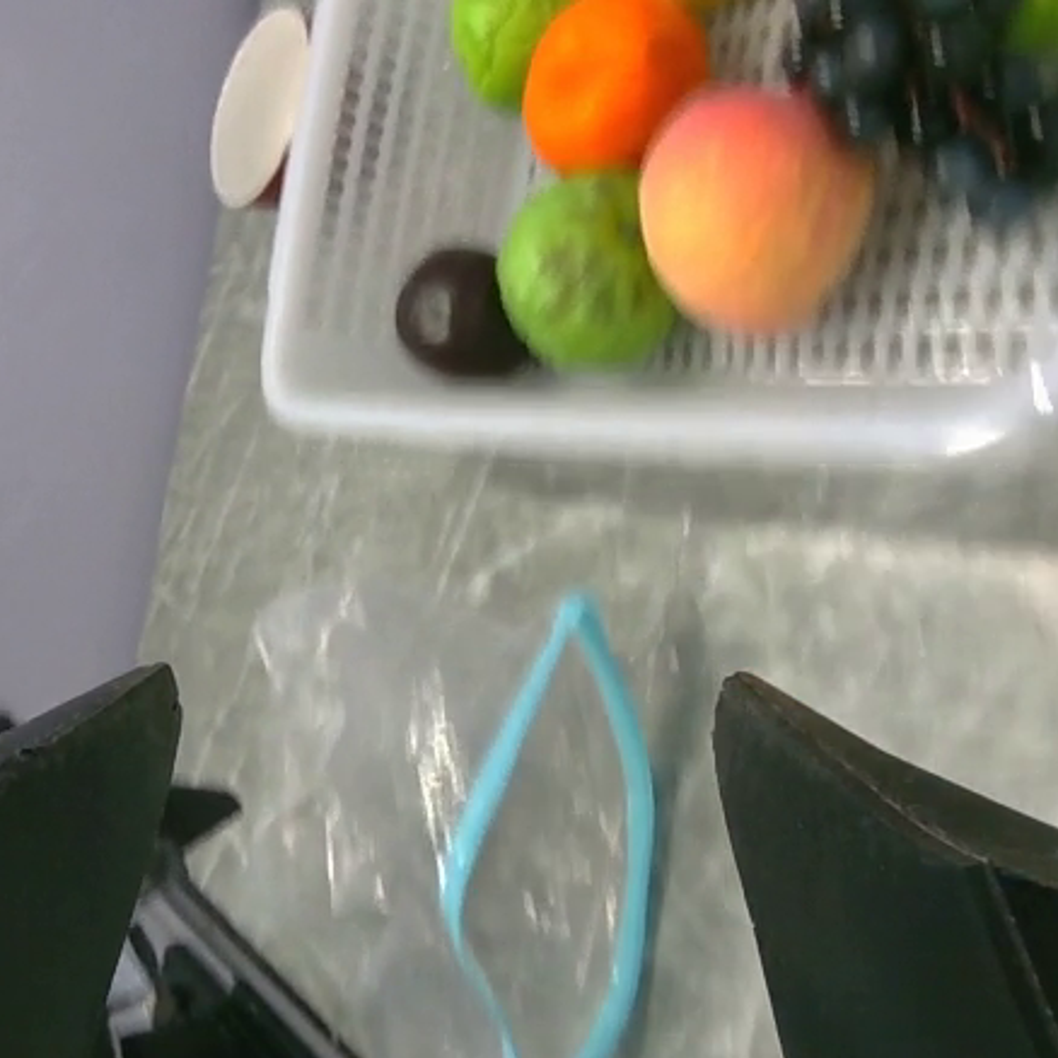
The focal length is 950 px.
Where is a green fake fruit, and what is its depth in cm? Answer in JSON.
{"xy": [585, 303], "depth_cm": 34.0}
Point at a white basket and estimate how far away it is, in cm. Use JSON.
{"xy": [962, 339], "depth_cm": 30.3}
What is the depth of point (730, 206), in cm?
29.2
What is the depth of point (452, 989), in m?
0.45
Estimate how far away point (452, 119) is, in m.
0.45
